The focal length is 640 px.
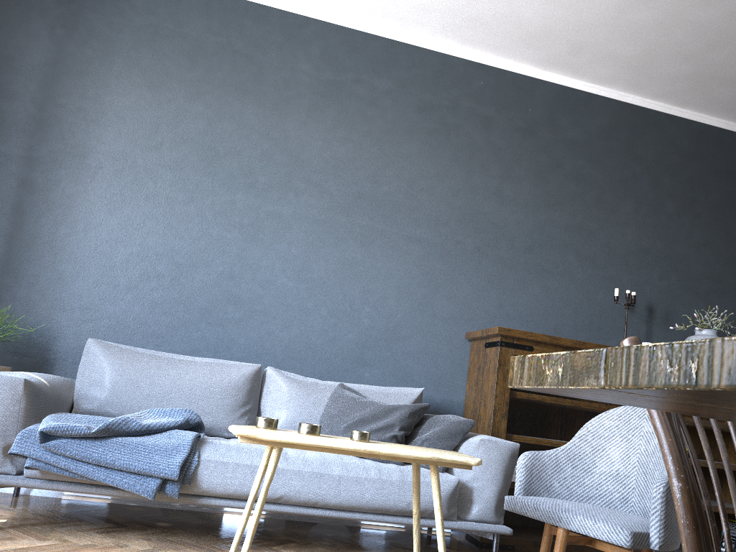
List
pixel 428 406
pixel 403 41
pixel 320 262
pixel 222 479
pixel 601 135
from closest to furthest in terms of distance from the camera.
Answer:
pixel 222 479, pixel 428 406, pixel 320 262, pixel 403 41, pixel 601 135

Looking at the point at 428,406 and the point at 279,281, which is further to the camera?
the point at 279,281

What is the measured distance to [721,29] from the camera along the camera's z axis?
360 cm

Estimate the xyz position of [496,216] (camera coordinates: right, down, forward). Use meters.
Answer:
(0.81, -0.44, 4.04)

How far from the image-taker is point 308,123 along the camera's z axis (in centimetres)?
383

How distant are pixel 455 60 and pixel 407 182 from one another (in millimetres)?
911

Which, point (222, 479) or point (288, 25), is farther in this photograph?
point (288, 25)

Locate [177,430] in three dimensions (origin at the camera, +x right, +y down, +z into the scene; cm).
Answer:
(-80, 61, 269)

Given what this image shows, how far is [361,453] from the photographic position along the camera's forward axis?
6.29ft

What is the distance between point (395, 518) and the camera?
8.76ft

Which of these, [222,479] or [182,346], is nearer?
[222,479]

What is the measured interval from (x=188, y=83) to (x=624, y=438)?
2.95 metres

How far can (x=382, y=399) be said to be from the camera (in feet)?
10.9

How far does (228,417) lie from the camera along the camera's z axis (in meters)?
3.10

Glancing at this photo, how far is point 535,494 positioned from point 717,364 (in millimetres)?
2267

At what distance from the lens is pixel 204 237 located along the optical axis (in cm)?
358

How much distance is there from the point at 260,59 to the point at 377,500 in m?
2.63

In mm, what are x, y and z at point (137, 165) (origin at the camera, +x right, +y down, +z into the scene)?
(-1282, -671, 3548)

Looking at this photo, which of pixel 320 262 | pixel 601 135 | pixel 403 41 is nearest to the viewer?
pixel 320 262

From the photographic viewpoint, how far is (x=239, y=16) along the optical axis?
3.82 meters

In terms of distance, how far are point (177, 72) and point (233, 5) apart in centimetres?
56

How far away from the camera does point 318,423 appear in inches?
125

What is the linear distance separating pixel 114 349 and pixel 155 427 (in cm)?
63
